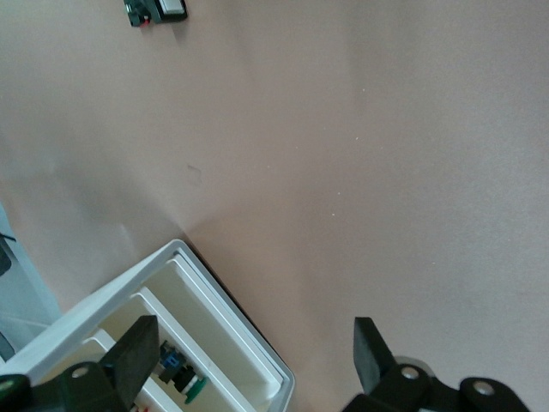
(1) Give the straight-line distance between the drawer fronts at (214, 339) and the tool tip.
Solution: 14.3 in
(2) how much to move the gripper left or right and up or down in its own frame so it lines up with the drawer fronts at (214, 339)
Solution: left: 3.3 in and down: 6.3 in
